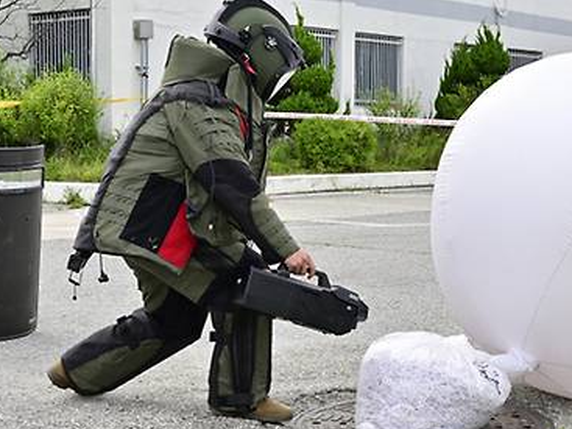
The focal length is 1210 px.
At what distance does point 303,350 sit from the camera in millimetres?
6913

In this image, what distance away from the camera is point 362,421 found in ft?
16.3

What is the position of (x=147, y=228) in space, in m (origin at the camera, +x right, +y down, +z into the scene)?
(-0.58, 0.06, 5.07)

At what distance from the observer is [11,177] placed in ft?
22.7

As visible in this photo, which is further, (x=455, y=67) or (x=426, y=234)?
(x=455, y=67)

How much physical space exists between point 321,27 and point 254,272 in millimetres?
17864

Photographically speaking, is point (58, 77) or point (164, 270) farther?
point (58, 77)

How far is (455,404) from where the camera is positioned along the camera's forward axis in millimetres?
4883

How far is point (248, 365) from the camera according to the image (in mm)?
5315

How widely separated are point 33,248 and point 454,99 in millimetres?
17182

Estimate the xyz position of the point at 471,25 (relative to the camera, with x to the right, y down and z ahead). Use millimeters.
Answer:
(4033, -4102, 26142)

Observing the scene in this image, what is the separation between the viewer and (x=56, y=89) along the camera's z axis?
702 inches

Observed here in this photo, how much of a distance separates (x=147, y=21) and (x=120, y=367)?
14112mm

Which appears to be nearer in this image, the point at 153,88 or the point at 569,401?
the point at 569,401

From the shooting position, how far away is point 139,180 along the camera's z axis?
5126 millimetres

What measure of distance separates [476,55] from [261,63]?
19.1 meters

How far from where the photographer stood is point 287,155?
2036 centimetres

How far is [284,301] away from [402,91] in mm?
19806

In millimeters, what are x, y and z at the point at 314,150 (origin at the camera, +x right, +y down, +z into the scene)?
(463, -1054, 19927)

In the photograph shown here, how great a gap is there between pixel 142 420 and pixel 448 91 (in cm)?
1933

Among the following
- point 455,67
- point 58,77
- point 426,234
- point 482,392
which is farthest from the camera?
point 455,67

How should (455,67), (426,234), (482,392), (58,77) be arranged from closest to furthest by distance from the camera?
(482,392), (426,234), (58,77), (455,67)

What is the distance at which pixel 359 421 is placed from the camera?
4987 millimetres
